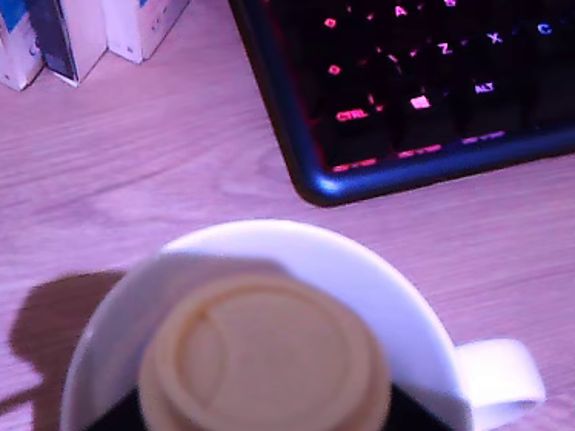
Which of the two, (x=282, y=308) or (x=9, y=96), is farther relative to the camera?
(x=9, y=96)

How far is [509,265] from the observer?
0.819 ft

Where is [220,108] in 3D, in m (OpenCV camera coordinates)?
(-0.026, -0.042, 0.271)

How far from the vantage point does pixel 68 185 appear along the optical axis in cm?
24.7

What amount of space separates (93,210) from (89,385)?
11.4cm

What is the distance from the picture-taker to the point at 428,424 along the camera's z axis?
9.9 cm

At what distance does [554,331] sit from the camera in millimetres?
239

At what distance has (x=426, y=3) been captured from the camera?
0.254 metres

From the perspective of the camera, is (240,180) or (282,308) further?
(240,180)

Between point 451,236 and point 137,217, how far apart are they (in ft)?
0.368

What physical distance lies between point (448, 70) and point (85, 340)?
0.524 ft

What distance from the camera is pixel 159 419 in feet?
0.323

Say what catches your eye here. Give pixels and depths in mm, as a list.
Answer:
- cream-white coffee capsule (265,377): 100 mm

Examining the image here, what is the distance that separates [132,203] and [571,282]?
0.510 feet

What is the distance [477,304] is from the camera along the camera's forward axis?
0.791 ft

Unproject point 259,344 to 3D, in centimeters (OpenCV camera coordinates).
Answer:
(-0.4, 1.9, 10.3)

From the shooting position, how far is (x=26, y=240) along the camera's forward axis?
23.4 cm

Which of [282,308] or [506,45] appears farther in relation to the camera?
[506,45]
